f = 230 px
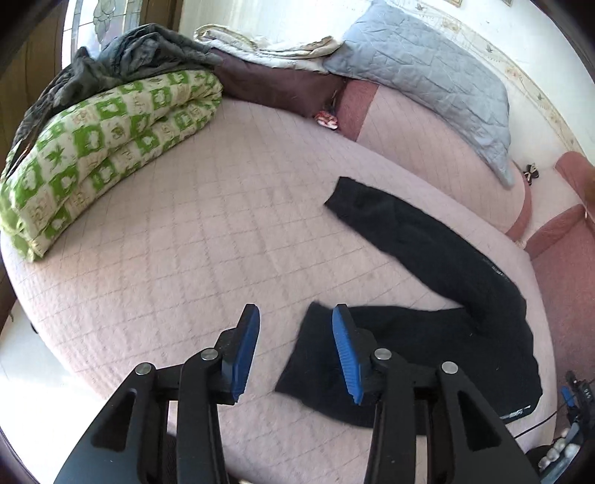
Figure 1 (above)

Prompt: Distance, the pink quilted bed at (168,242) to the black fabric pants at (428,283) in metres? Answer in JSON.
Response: {"result_m": 0.358}

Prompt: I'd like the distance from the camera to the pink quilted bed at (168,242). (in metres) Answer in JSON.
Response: {"result_m": 0.232}

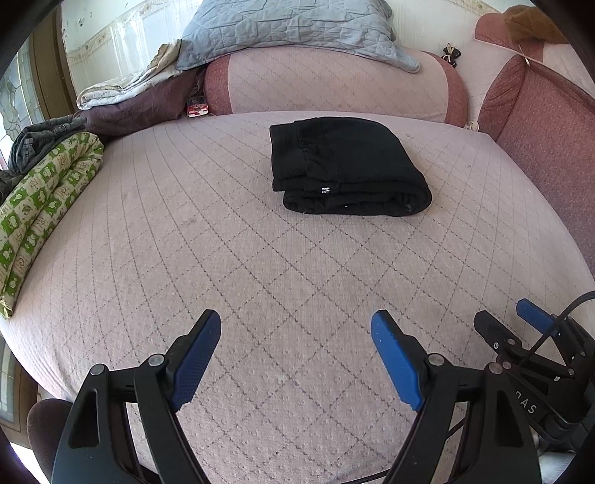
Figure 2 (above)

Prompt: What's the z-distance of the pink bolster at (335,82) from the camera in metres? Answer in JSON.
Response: {"result_m": 0.474}

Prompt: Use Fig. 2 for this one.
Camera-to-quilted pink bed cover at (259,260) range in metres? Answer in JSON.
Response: {"result_m": 0.215}

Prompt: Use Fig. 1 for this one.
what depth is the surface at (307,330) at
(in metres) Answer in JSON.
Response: {"result_m": 0.217}

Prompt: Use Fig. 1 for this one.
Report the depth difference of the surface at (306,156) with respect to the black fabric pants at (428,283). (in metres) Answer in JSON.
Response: {"result_m": 0.127}

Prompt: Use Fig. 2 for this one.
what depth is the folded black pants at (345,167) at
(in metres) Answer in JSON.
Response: {"result_m": 0.230}

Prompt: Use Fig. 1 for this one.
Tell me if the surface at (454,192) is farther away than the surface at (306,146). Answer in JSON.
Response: {"result": true}

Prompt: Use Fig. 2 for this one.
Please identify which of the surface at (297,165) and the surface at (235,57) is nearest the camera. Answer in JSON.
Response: {"result": "surface at (297,165)"}

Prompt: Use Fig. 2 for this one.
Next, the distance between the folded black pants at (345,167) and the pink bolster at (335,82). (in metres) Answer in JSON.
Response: {"result_m": 0.430}

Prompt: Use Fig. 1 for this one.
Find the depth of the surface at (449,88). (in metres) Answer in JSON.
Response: {"result_m": 0.391}

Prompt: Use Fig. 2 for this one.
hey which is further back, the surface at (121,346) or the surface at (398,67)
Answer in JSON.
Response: {"result": "surface at (398,67)"}

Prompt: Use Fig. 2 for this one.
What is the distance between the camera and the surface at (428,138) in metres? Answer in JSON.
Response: {"result_m": 0.395}

